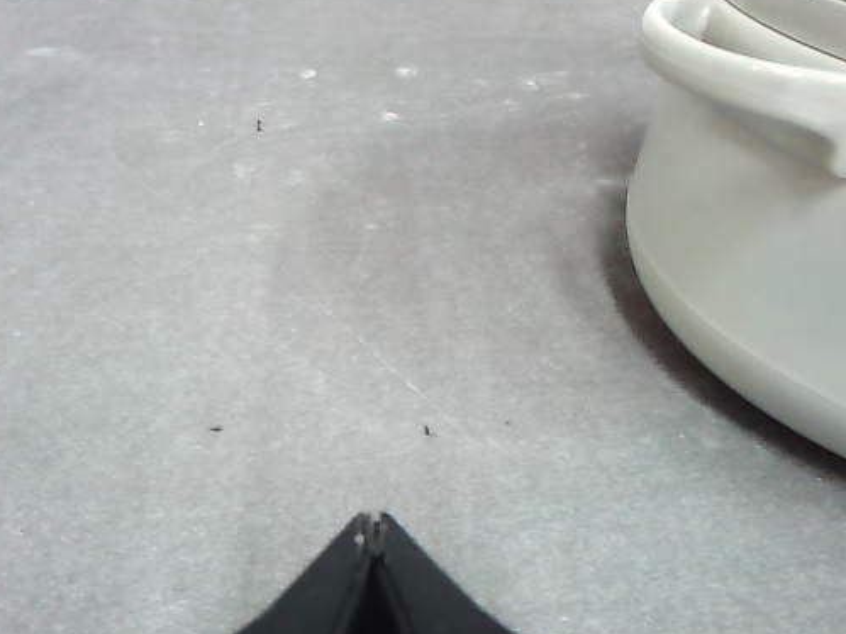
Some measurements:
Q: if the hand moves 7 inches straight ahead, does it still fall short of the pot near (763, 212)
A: no
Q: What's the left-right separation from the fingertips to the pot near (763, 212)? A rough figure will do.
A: right: 4 inches
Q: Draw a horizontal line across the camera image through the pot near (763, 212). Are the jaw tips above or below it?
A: below
